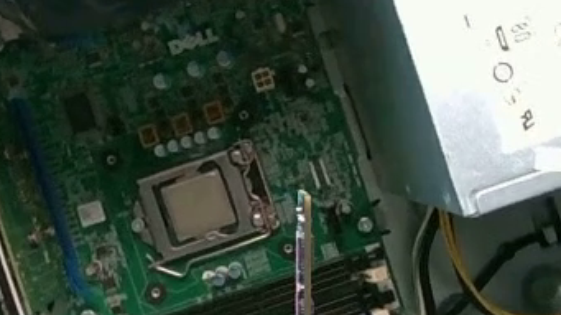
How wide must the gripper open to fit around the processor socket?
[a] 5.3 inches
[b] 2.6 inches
b
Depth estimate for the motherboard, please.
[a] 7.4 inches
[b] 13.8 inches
b
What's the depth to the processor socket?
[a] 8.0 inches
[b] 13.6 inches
b
